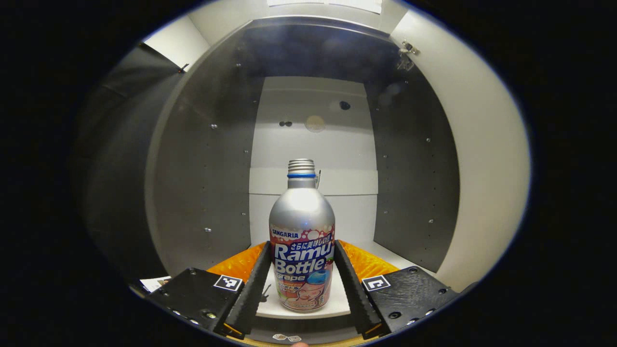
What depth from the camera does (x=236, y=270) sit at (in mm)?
80

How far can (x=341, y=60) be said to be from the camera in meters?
0.315

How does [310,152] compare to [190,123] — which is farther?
[310,152]

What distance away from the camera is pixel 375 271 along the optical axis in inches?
3.05

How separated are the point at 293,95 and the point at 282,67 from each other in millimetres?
122

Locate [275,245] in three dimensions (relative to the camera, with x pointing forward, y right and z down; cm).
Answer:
(11.2, -2.6, 6.5)

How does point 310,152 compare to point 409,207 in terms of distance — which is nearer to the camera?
point 409,207

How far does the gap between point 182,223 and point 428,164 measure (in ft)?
1.169

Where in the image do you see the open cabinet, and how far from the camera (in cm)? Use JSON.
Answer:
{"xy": [207, 168], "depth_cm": 18.5}

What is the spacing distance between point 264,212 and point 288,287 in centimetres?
26.8

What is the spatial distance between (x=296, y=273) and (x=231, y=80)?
1.076ft

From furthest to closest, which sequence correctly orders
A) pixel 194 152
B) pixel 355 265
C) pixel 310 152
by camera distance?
pixel 310 152
pixel 194 152
pixel 355 265

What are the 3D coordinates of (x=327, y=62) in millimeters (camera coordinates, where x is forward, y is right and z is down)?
(334, 60, -372)

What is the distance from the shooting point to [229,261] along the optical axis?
90 mm

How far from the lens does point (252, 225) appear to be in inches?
14.15

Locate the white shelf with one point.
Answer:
(340, 301)

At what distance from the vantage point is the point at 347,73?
1.244 feet

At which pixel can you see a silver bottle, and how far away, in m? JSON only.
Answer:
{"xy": [301, 241], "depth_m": 0.105}

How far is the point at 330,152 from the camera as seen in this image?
37.4 centimetres

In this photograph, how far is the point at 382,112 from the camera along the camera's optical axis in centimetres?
33.9
